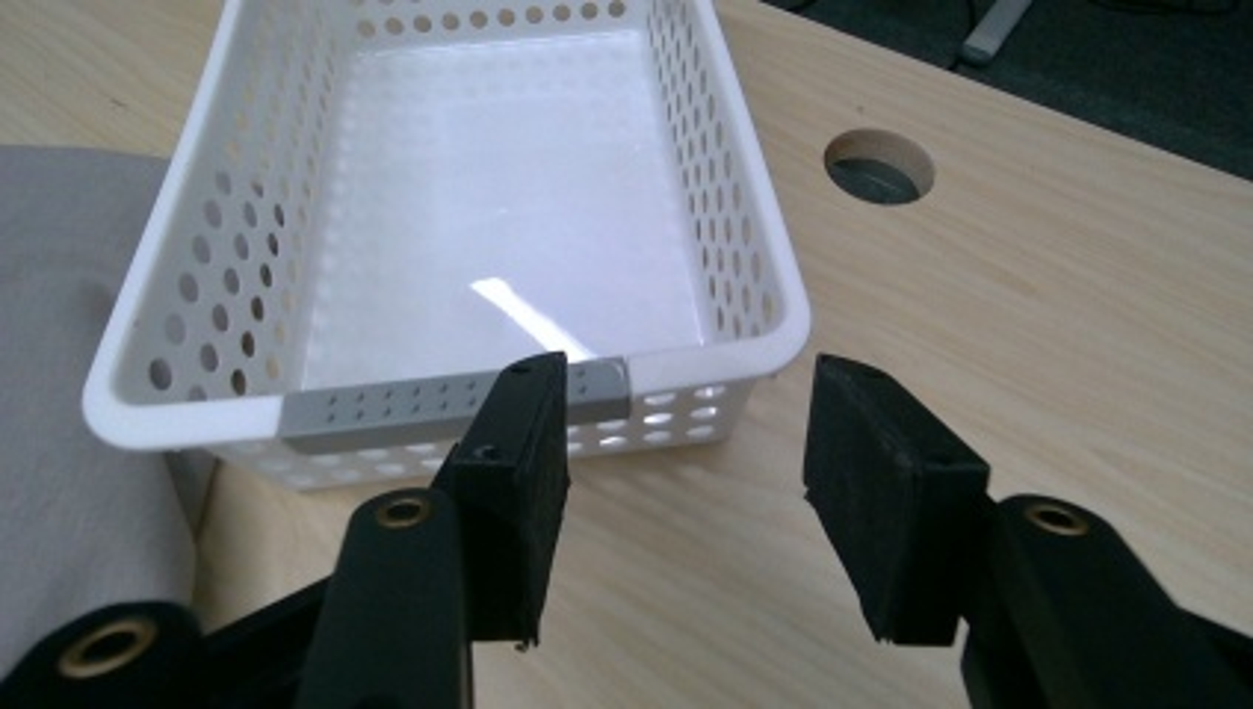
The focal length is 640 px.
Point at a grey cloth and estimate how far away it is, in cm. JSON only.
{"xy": [75, 444], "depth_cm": 18.5}
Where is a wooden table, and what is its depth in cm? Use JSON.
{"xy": [1035, 323], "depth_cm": 24.6}
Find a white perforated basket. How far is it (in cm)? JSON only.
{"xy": [740, 223], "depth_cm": 19.9}
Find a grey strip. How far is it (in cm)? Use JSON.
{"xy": [400, 406], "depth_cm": 15.2}
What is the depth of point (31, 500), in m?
0.18
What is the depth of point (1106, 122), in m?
1.29
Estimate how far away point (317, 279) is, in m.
0.26
